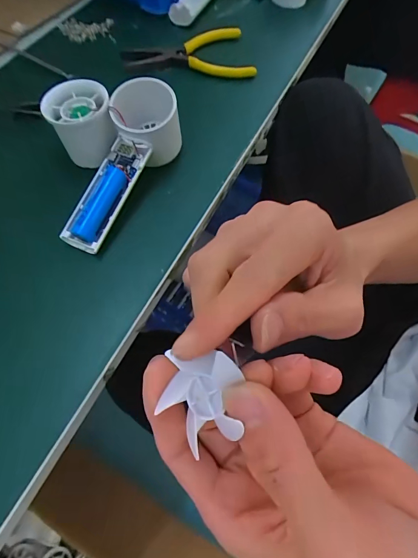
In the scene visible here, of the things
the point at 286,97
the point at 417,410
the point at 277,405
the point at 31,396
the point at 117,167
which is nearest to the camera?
the point at 277,405

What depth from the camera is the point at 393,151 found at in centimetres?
41.8

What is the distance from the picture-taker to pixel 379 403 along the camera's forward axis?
0.33 metres

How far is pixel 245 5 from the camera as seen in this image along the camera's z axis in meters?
0.47

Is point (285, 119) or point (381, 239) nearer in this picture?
point (381, 239)

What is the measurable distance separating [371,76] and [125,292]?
1.32 meters

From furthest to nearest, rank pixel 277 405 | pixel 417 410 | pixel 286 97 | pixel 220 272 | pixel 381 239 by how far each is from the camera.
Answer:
pixel 286 97, pixel 417 410, pixel 381 239, pixel 220 272, pixel 277 405

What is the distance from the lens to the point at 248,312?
13.8cm

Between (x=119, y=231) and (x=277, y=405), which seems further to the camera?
(x=119, y=231)

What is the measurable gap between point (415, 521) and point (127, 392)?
432mm

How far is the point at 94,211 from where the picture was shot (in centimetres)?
28.6

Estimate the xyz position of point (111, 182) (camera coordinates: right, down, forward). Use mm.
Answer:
(-83, -81, 288)

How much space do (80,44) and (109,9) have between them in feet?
0.18

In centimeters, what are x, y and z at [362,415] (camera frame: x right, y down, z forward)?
(15.7, 14.0, 34.9)

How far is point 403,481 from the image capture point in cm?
14.7

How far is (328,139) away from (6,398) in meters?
0.56

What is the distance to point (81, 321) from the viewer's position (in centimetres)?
52.8

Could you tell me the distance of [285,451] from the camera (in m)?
0.12

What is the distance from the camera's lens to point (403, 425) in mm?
324

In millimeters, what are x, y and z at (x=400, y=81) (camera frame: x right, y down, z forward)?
(466, -480, 829)

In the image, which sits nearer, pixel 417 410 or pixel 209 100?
pixel 417 410

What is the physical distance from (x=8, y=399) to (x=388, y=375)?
504mm

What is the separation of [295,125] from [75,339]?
434mm
